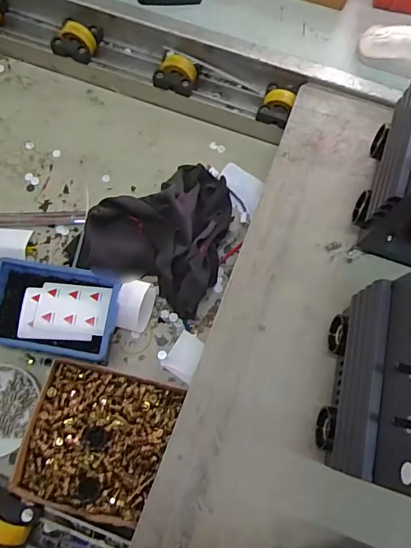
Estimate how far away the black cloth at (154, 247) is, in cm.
53.3
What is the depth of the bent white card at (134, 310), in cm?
50.2
